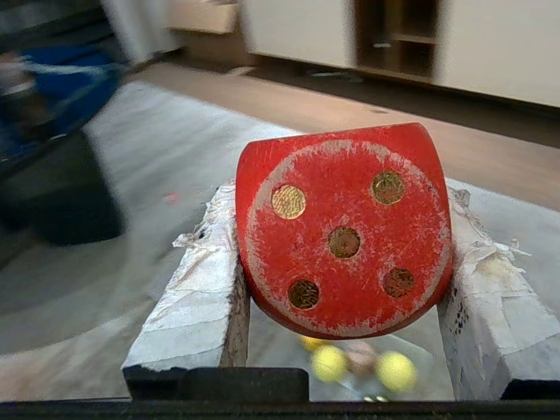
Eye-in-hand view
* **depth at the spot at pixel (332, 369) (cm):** 68
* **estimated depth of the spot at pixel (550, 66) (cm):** 105
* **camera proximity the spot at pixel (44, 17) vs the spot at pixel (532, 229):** spot at pixel (532, 229)
